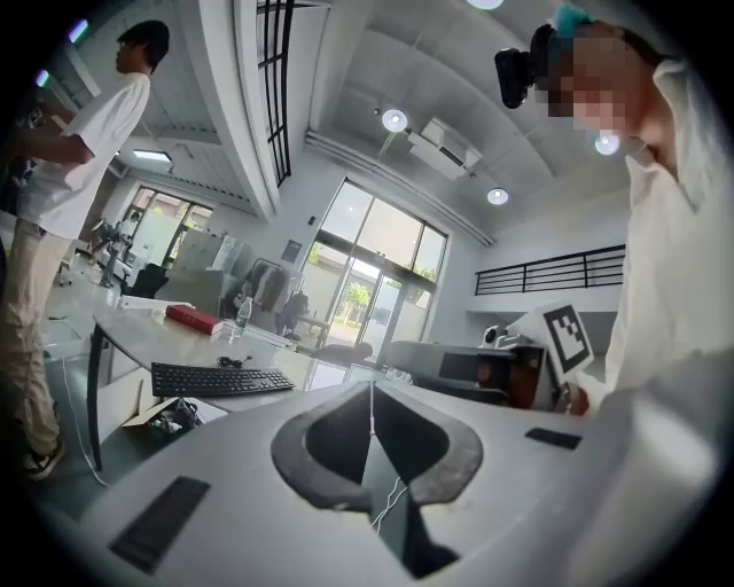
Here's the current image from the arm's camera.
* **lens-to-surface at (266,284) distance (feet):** 9.3
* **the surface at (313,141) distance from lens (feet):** 10.9
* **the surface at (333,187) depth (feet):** 12.4
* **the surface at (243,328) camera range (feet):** 2.7
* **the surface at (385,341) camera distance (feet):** 13.7
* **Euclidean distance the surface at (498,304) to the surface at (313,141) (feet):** 20.5
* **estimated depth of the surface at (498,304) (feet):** 12.8
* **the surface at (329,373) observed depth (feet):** 2.9
